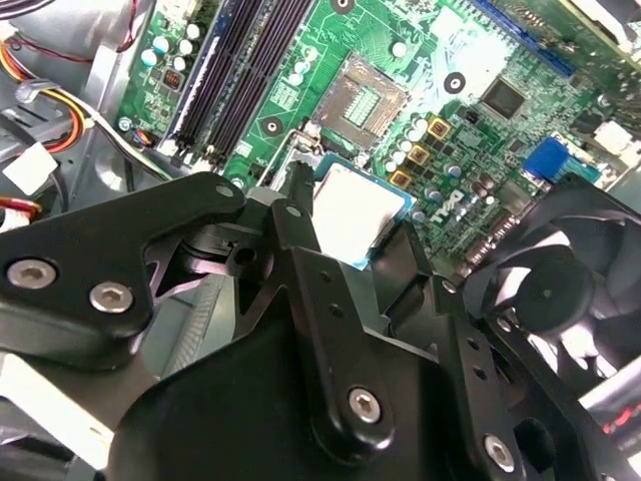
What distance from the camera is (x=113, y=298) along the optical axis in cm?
6.6

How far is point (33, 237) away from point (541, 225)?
0.21 meters

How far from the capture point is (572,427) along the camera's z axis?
89mm

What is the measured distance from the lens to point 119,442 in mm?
53

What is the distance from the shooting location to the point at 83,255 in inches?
2.76

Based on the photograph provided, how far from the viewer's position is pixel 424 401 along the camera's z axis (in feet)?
0.26

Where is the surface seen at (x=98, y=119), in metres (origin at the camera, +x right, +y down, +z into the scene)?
(-0.121, -0.065, 0.217)

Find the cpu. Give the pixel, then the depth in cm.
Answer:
(352,205), 14.9 cm

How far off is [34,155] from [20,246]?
0.442ft

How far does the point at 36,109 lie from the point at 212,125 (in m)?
0.10

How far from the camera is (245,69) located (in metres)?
0.21

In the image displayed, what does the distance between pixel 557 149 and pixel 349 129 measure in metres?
0.12

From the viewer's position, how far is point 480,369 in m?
0.09

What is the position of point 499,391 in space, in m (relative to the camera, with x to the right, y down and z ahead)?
(0.039, 0.033, 0.085)

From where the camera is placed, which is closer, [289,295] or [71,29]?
[289,295]

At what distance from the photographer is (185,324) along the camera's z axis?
305mm

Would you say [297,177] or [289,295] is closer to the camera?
[289,295]

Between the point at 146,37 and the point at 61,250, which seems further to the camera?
the point at 146,37
